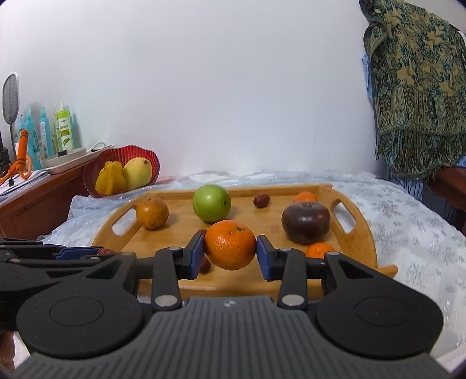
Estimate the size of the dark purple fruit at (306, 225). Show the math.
True size ≈ 5.5 cm
Edge pixels: (306, 201), (306, 245)
Size in pixels = 245 - 201 = 44 px
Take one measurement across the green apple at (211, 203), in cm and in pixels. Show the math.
True size ≈ 5.8 cm
Edge pixels: (192, 203), (231, 203)
Size in pixels = 231 - 192 = 39 px
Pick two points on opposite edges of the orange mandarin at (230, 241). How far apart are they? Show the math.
True size ≈ 3.5 cm
Edge pixels: (230, 219), (230, 270)
Size in pixels = 270 - 219 = 51 px
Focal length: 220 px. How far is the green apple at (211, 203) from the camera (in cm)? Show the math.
Distance = focal length · true size / size in pixels = 220 · 5.8 / 39 = 32.7 cm
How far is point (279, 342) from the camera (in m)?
0.041
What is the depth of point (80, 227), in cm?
37.4
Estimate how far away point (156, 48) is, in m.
0.607
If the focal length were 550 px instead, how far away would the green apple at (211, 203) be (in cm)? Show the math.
Distance = focal length · true size / size in pixels = 550 · 5.8 / 39 = 81.8 cm
